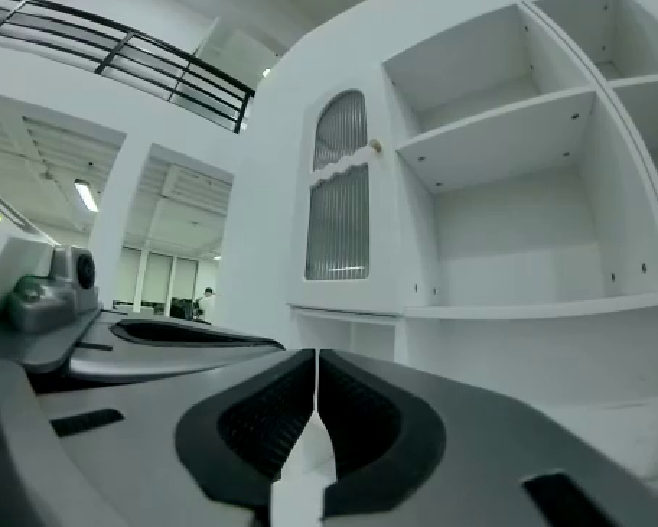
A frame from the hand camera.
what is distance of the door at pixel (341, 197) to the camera 18.7 inches.
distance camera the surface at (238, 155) 72.4 inches.
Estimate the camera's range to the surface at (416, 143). 14.8 inches.
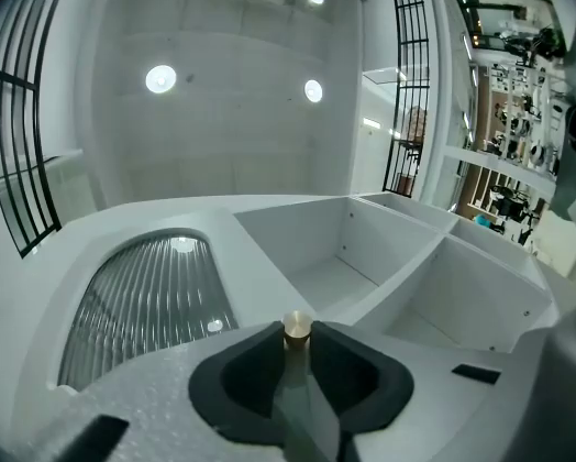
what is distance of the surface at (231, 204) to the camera 52.1 inches.
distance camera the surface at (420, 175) 120.2 inches.
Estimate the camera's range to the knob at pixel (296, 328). 3.9 inches.
